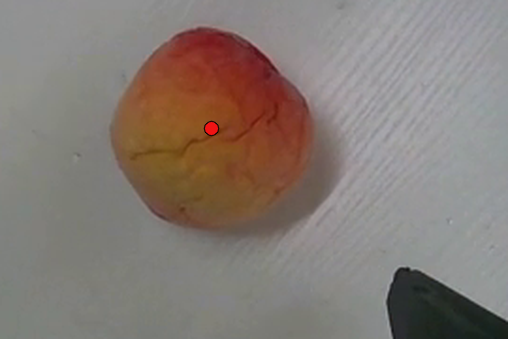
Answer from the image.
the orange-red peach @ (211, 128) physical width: 6.1 centimeters
